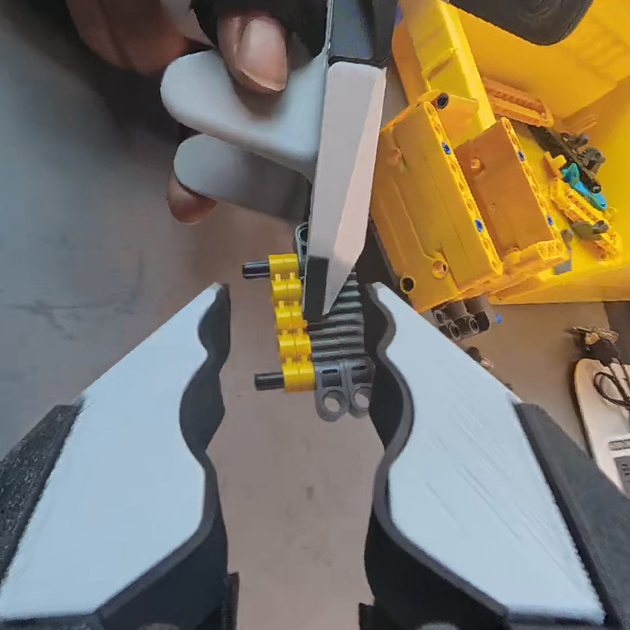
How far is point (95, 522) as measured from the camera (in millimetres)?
70

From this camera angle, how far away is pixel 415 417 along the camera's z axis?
9.0 centimetres

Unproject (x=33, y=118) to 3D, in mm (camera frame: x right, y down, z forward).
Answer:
(-96, -66, 183)

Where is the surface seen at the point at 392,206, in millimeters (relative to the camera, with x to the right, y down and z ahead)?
(31, -43, 223)

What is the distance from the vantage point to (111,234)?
0.612ft

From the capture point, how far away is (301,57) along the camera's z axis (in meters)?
0.153

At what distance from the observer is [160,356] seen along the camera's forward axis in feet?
0.342

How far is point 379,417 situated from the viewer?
0.108 metres

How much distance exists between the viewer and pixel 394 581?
0.236ft

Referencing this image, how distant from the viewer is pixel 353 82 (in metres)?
0.139

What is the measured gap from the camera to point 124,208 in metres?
0.194

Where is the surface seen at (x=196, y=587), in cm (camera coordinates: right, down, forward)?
(-1.6, 3.6, 6.9)
